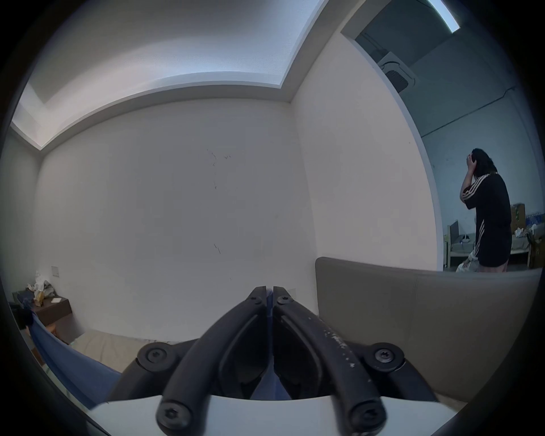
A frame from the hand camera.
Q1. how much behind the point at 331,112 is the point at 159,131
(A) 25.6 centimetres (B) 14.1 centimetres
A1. (B)

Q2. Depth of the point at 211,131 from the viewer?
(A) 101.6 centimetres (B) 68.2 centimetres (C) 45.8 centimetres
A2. (A)

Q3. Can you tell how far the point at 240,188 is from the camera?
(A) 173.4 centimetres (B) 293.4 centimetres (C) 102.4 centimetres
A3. (C)

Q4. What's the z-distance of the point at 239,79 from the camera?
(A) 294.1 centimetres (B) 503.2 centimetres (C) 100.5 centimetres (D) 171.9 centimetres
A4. (C)

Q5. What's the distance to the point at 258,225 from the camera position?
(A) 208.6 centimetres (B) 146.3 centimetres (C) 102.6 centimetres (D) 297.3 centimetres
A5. (C)

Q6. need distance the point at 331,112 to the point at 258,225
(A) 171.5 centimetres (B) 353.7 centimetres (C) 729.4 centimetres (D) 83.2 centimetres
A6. (D)

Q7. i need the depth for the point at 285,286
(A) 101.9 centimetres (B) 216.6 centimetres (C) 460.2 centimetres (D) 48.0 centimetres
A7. (A)

